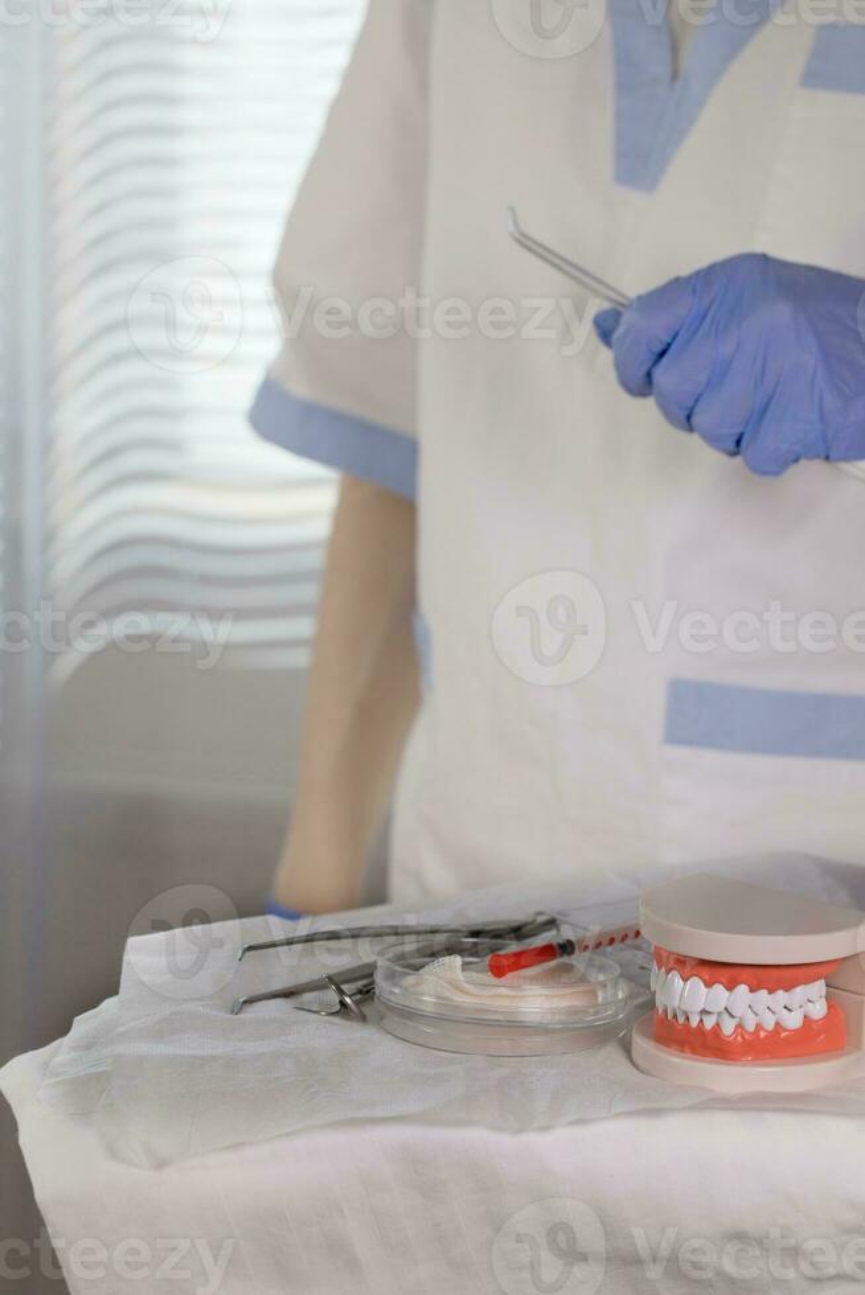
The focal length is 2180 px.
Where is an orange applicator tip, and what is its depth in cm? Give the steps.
Position in the image: (529, 958)
Edges: (487, 969), (576, 945)
Size in the image = sqrt((576 - 487)^2 + (969 - 945)^2) = 92 px
Physical size ≈ 3.5 cm
Distance = focal length * physical size / size in the image = 2180 * 3.5 / 92 = 82.9 cm
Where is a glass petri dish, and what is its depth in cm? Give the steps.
Position in the image: (500, 1004)
Edges: (376, 997), (627, 1010)
Size in the image = sqrt((627 - 376)^2 + (1010 - 997)^2) = 251 px
Physical size ≈ 9.2 cm
Distance = focal length * physical size / size in the image = 2180 * 9.2 / 251 = 79.9 cm
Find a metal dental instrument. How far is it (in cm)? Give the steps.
Position in the image: (404, 929)
Edges: (234, 1000), (557, 919)
Size in the image = sqrt((557 - 234)^2 + (1000 - 919)^2) = 333 px
Physical size ≈ 13.3 cm
Distance = focal length * physical size / size in the image = 2180 * 13.3 / 333 = 87.1 cm
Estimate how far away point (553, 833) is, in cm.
115.6
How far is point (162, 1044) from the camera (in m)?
0.78
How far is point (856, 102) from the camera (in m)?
1.07
